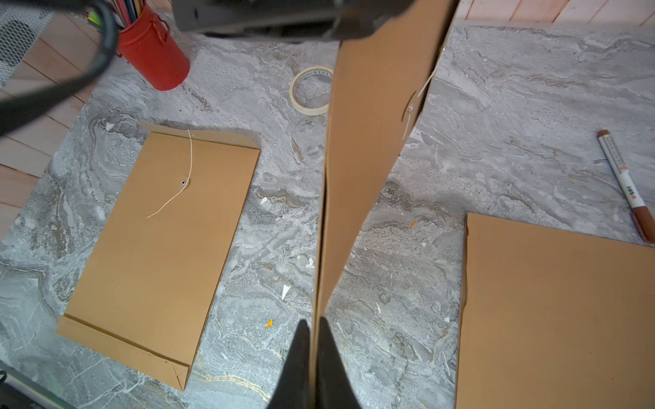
Is the tape roll at pixel (317,70) left or right of the gripper, and by how much (cm)?
=> right 0.2 centimetres
For alignment with the tape roll at pixel (317,70), how much vertical motion in the tool frame does the gripper need?
A) down 10.2 centimetres
B) up 10.2 centimetres
=> B) up 10.2 centimetres
Along the approach vector, what's the offset from the TCP to the tape roll at pixel (317,70)?
A) 69.6 centimetres
B) 42.2 centimetres
=> B) 42.2 centimetres
